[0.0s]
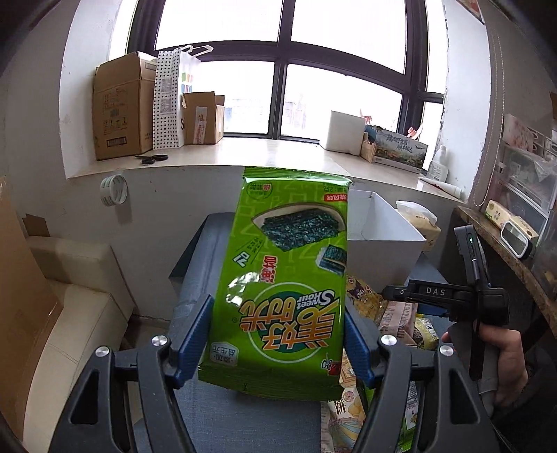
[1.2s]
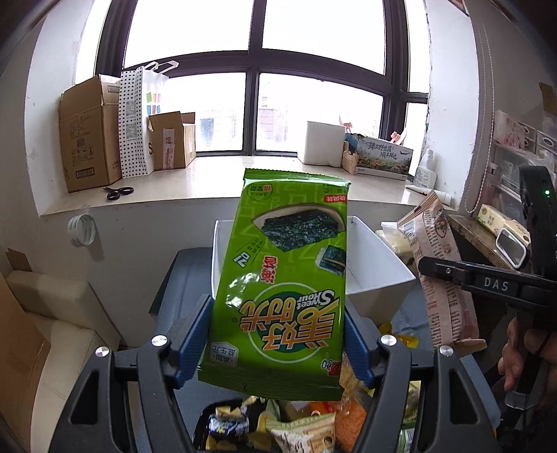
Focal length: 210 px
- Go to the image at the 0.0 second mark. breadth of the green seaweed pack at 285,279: 2.6 in
